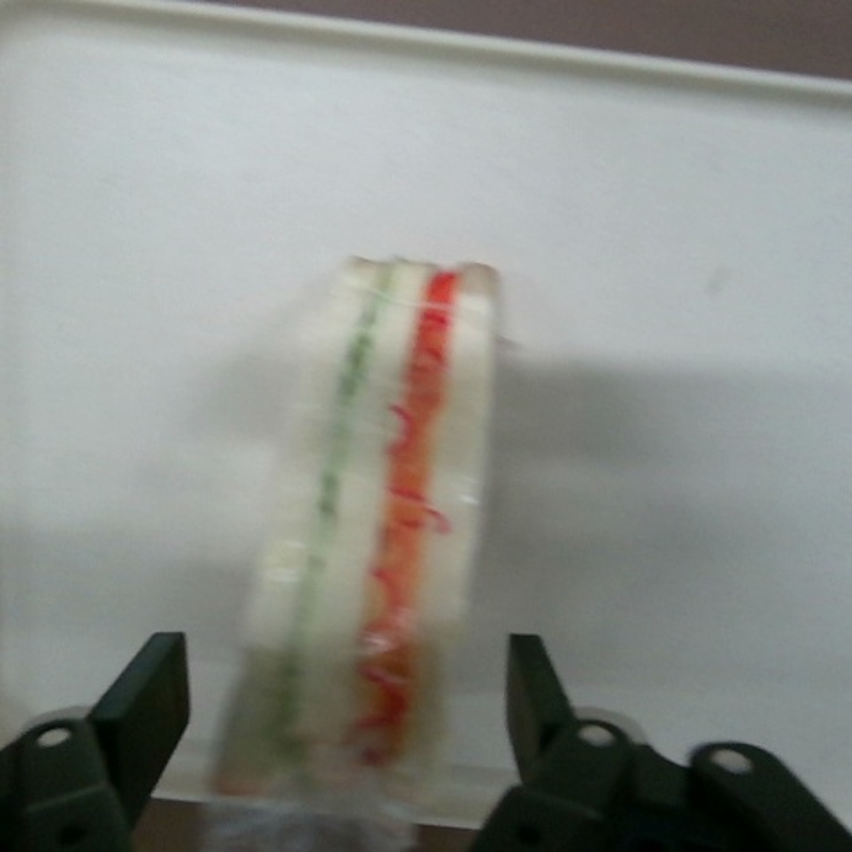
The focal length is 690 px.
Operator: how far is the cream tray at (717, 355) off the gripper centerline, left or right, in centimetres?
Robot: Right: 11.5 centimetres
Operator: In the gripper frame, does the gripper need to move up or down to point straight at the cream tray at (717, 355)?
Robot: Up
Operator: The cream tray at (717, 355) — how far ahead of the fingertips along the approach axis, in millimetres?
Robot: Approximately 70 millimetres
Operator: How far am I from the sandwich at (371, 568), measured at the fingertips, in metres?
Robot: Approximately 0.023 metres
